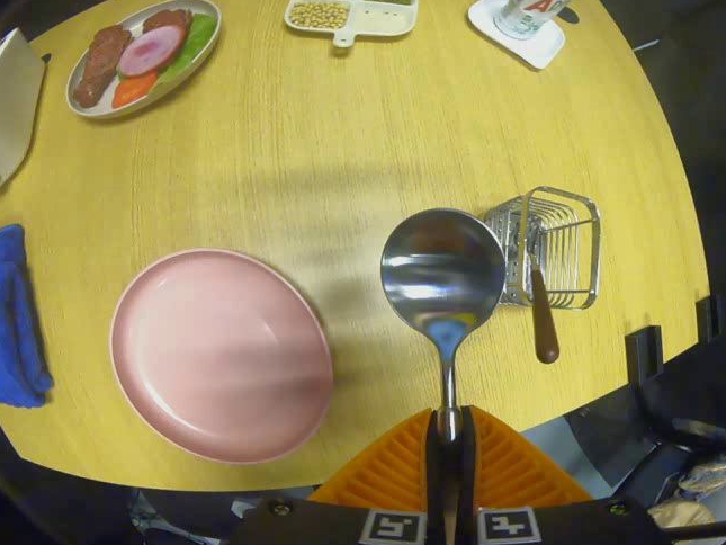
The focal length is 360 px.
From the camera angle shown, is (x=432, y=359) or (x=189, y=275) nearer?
(x=189, y=275)

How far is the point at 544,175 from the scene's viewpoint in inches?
14.15

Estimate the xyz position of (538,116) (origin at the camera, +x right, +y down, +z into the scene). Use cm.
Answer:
(20.2, -22.1, 36.4)

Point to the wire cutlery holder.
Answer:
[554,244]

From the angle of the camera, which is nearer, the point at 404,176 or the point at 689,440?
the point at 404,176

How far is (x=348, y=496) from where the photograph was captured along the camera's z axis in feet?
0.272

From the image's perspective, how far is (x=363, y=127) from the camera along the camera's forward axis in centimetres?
33.7

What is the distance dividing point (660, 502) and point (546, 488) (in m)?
1.441

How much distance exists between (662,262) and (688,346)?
171 mm

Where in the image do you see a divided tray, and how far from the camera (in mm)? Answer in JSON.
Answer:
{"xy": [351, 3], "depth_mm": 326}

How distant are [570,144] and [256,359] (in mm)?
443

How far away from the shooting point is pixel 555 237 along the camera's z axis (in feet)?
1.118

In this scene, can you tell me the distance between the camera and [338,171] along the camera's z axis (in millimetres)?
331

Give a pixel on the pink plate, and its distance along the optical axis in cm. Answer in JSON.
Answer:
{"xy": [221, 354], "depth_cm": 29.8}

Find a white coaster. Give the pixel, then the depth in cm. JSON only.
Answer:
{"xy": [538, 48], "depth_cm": 36.5}

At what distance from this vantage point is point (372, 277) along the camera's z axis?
329mm

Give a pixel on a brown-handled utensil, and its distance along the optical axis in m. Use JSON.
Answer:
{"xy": [541, 318], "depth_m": 0.208}

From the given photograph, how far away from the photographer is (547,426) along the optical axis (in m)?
1.129

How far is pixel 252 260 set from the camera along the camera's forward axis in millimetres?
284

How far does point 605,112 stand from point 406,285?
1.593 feet

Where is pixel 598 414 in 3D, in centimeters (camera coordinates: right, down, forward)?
(91.3, 69.7, 114.4)

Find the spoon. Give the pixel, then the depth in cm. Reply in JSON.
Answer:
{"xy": [442, 283], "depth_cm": 12.6}

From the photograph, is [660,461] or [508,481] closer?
[508,481]
